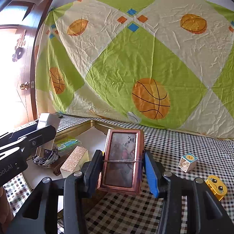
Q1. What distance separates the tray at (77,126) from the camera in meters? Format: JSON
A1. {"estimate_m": 0.334}

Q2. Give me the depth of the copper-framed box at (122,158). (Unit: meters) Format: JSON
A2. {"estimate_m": 0.108}

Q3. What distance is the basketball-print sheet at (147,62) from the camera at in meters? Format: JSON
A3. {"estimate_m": 0.376}

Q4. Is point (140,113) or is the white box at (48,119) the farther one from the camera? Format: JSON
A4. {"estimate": "point (140,113)"}

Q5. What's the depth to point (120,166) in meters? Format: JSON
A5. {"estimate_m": 0.103}

